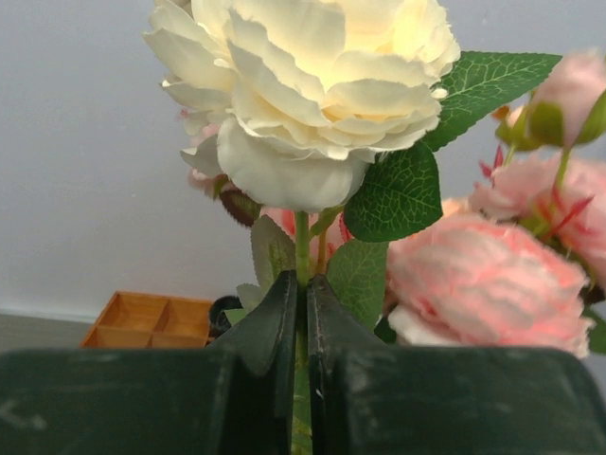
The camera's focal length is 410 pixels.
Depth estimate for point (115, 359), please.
The camera sees point (115, 359) at a depth of 33 millimetres.

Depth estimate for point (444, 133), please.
The camera sees point (444, 133) at a depth of 114 millimetres.

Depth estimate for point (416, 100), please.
The camera sees point (416, 100) at a depth of 86 millimetres.

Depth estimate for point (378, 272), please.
The camera sees point (378, 272) at a depth of 143 millimetres.

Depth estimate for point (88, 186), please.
The camera sees point (88, 186) at a depth of 607 millimetres.

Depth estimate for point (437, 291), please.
The camera sees point (437, 291) at a depth of 139 millimetres.

